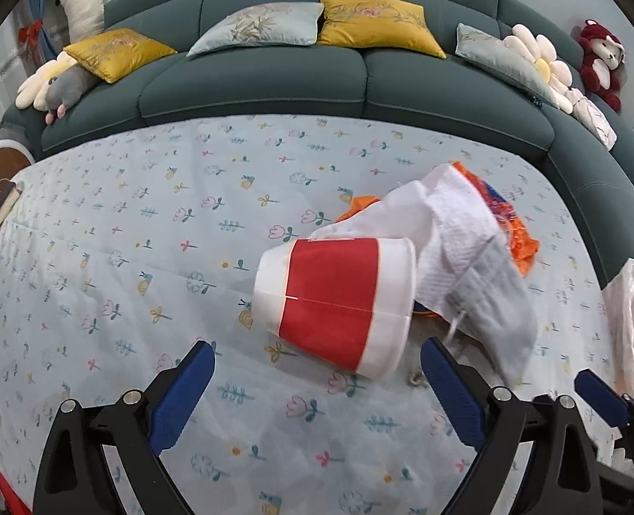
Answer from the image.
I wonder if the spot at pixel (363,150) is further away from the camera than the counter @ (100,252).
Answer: Yes
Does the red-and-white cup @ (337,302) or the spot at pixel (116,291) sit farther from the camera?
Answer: spot at pixel (116,291)
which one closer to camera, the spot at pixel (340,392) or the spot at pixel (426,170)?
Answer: spot at pixel (340,392)
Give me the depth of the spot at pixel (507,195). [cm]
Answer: 25.7
